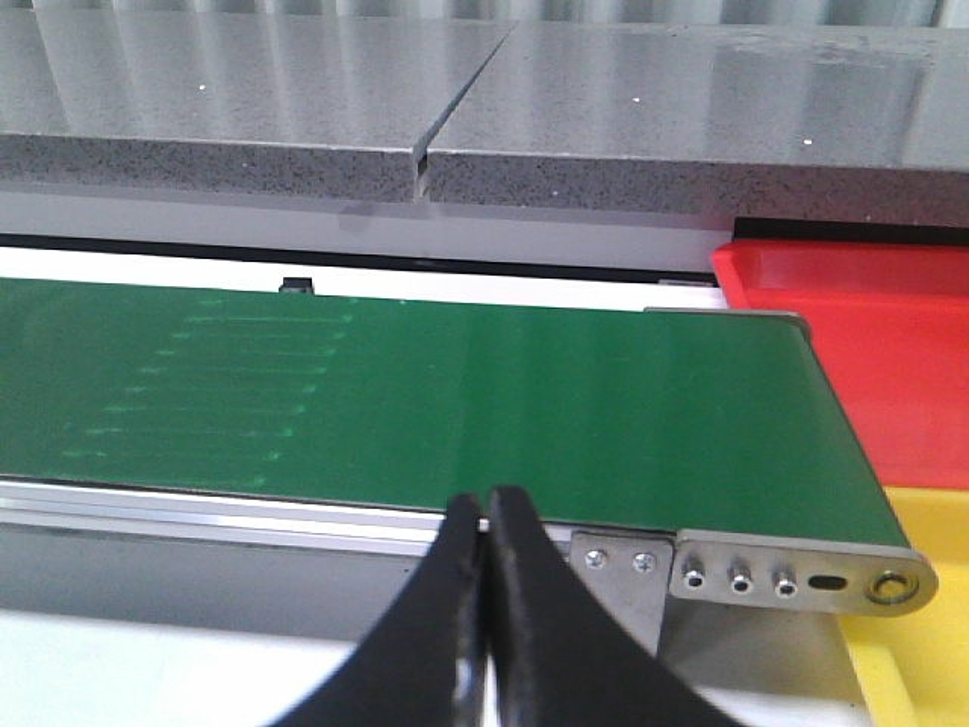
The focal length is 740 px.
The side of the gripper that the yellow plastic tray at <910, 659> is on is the right.
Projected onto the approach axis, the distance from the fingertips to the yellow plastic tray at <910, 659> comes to 0.13 meters.
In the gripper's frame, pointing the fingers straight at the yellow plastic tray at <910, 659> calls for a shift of 0.16 meters right and 0.14 meters down.
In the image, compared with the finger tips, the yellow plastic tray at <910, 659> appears lower.
